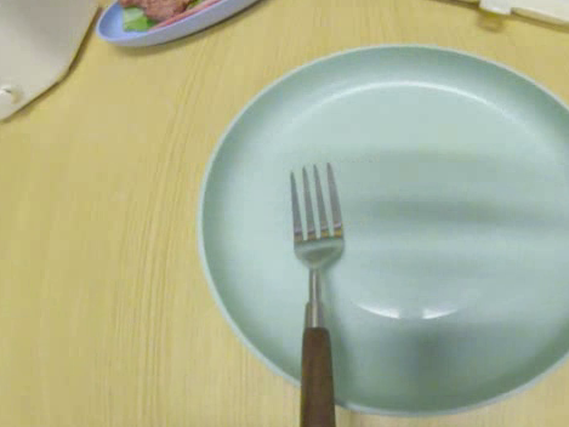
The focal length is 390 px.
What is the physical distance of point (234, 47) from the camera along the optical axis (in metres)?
0.278

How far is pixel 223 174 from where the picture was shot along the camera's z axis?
0.629ft

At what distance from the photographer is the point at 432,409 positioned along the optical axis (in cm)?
12.3

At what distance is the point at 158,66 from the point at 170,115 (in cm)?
8.0

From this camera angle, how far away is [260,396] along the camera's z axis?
163mm

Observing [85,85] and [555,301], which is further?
[85,85]

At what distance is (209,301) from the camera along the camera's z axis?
0.192 m

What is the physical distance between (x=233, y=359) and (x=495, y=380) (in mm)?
121

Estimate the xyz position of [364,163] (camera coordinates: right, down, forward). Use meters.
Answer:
(0.039, -0.030, 0.193)

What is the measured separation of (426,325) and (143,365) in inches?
5.78

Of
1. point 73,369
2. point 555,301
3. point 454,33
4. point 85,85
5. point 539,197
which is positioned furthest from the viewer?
point 85,85

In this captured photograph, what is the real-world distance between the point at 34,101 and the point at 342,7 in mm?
323

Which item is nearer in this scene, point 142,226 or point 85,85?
point 142,226

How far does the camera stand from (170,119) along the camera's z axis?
0.257 m

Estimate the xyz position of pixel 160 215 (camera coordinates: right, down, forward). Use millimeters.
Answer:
(-72, -1, 223)

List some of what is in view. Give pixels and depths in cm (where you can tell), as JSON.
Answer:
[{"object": "pale green plate", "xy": [516, 131], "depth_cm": 17.8}, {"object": "cream toaster", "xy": [9, 40]}, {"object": "fork", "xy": [316, 252], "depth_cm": 17.6}]

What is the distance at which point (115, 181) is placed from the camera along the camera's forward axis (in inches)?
9.70

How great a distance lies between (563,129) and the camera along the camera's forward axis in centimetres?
15.9
